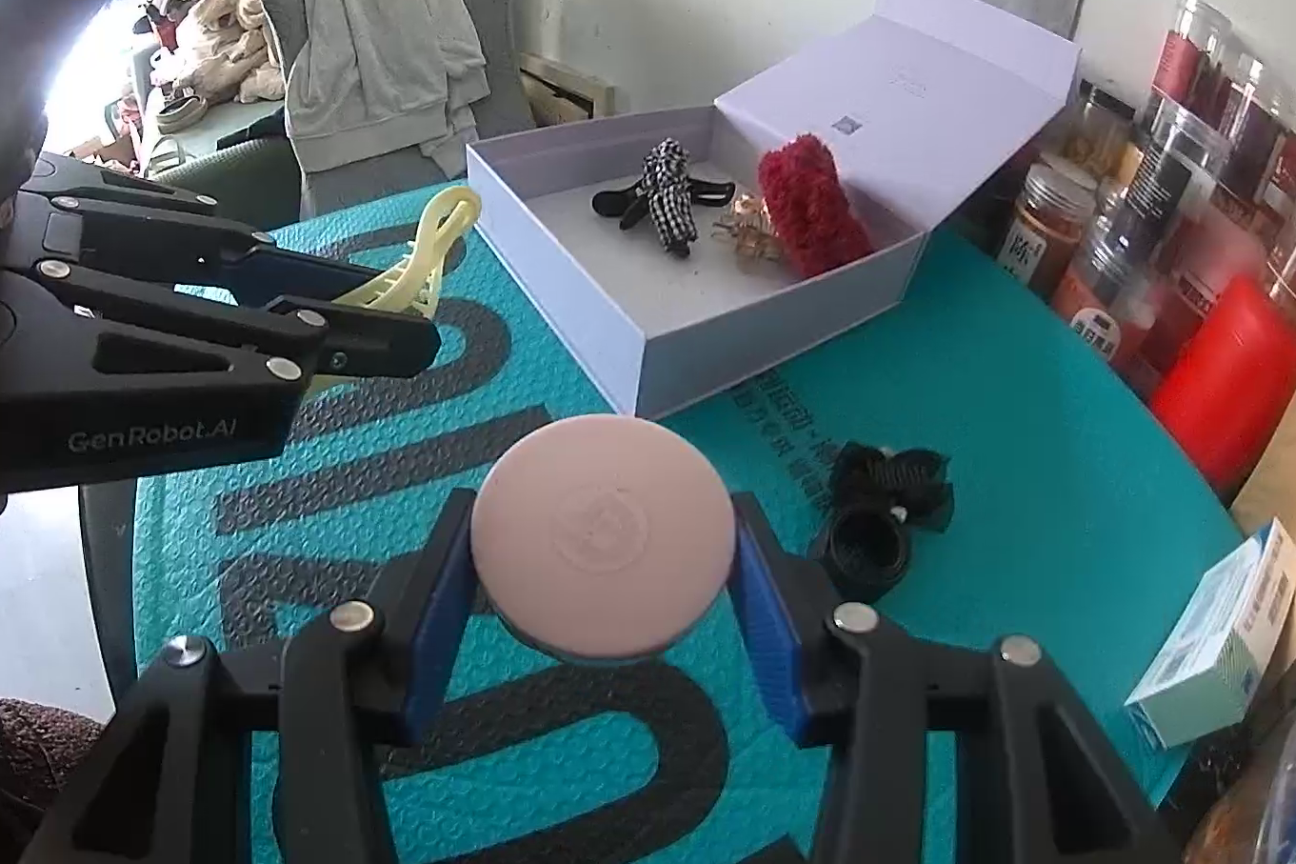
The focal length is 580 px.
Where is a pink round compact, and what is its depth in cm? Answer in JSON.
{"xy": [601, 522], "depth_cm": 10.3}
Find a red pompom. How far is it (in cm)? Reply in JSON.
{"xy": [818, 225], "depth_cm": 32.7}
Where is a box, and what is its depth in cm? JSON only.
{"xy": [918, 101], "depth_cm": 39.8}
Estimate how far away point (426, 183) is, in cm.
92.0
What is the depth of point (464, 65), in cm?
88.0
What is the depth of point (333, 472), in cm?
25.5
